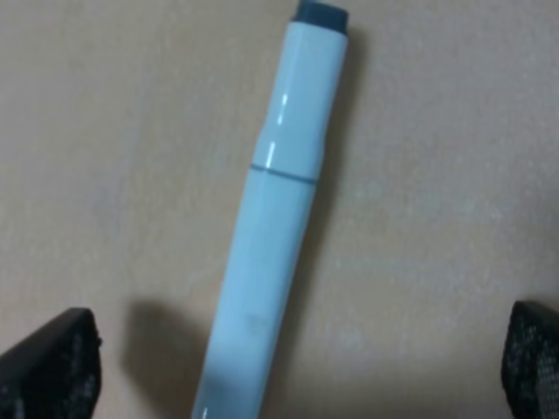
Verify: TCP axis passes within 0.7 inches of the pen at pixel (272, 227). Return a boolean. False
